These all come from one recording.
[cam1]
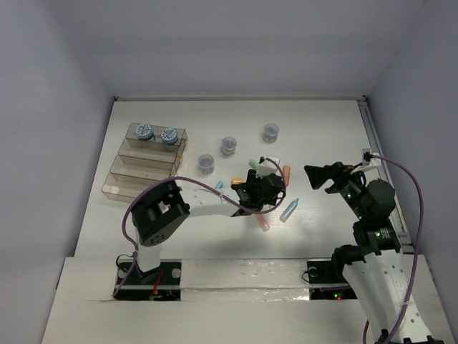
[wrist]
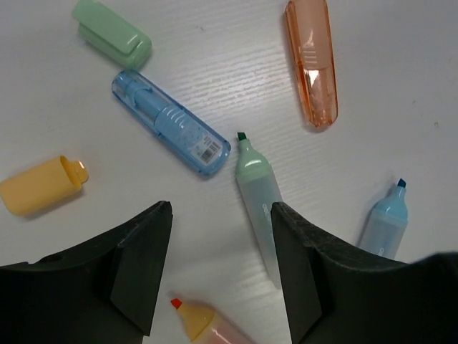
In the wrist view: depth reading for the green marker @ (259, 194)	17.9 cm
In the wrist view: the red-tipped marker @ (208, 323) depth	17.5 cm
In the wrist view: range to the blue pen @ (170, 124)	17.1 cm
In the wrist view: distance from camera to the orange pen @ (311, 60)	17.8 cm
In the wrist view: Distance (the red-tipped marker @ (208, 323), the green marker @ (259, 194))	8.7 cm
